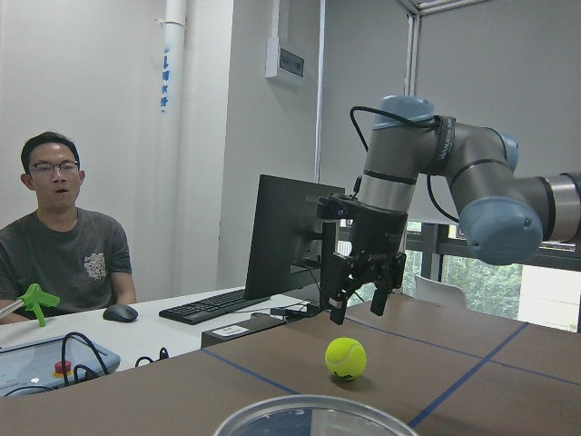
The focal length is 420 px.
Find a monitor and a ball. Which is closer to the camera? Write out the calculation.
Monitor: pixel (287, 244), depth ≈ 116.9 cm
Ball: pixel (346, 358), depth ≈ 67.5 cm
Comparison: 67.5 < 116.9
Closer: ball
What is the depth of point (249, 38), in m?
2.499
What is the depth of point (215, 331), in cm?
100.7
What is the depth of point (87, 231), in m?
1.557
